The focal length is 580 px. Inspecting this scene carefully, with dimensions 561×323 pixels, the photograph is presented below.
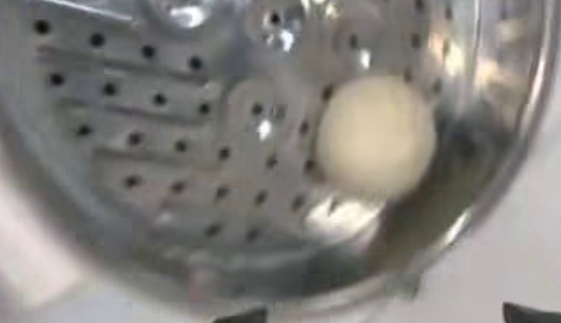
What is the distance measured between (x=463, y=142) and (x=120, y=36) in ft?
0.669

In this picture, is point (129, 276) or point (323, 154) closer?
point (129, 276)

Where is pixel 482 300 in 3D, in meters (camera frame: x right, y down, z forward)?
(0.206, 0.142, 0.564)

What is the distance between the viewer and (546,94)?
1.052ft

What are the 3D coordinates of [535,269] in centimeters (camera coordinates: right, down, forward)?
(24.0, 10.1, 51.5)

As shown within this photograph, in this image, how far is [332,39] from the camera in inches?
13.71

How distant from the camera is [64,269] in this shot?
269mm

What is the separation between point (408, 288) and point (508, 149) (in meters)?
0.292

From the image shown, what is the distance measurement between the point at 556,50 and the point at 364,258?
16.3cm

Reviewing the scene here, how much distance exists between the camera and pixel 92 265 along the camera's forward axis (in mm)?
263

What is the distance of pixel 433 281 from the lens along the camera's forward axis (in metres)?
0.572

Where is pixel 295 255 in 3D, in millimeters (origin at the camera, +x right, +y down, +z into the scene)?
(10, 58, 358)

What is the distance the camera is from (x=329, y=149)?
1.137ft

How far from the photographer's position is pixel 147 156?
329 millimetres

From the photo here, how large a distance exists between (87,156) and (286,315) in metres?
0.132

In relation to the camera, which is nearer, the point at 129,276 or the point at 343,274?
the point at 129,276

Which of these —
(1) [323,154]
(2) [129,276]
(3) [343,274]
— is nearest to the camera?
(2) [129,276]

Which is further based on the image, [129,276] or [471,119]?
[471,119]

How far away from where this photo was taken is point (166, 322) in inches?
19.63

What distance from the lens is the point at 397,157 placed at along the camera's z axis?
0.328m

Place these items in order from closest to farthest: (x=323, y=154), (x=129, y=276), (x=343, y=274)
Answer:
(x=129, y=276)
(x=343, y=274)
(x=323, y=154)

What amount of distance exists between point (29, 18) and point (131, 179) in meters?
0.092

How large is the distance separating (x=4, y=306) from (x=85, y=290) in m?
0.055
